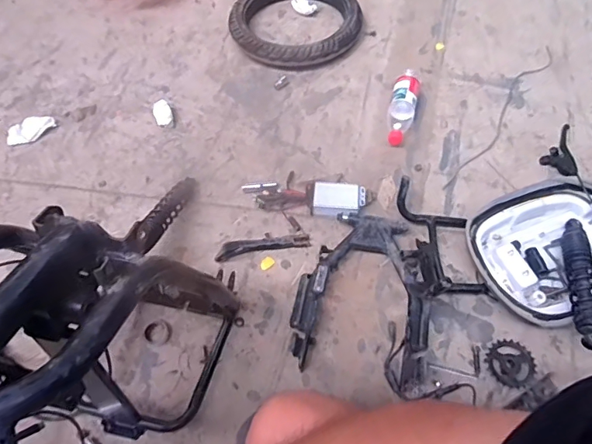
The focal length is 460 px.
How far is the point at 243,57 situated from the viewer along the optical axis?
130.1cm

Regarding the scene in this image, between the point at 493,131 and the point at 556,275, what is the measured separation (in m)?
0.41

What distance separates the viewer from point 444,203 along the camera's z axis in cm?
102.9

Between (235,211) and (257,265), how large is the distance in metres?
0.15

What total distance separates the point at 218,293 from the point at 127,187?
0.51m

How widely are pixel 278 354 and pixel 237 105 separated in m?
0.66

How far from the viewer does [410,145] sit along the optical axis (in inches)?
44.09

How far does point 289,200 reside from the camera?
3.404 feet

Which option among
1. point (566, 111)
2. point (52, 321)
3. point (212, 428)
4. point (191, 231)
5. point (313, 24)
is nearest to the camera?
point (52, 321)

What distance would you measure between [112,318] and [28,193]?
81.9cm

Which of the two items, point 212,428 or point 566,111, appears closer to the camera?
point 212,428

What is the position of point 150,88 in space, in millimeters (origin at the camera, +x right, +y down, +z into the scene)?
(-390, -359, 1242)

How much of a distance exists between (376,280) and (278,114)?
1.685 feet

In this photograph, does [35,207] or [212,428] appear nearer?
[212,428]

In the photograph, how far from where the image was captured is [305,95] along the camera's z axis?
4.003ft

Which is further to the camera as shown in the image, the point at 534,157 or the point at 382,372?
the point at 534,157

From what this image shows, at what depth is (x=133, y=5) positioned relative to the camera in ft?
4.72

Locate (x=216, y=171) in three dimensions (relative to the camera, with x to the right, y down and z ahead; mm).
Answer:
(-189, -121, 1090)

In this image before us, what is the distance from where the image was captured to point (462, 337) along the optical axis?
0.86 m

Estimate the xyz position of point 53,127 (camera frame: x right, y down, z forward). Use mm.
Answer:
(-627, -244, 1198)

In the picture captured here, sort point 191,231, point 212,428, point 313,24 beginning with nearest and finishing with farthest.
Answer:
point 212,428 < point 191,231 < point 313,24

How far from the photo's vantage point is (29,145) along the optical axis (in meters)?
1.17

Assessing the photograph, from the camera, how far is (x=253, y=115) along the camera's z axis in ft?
3.88
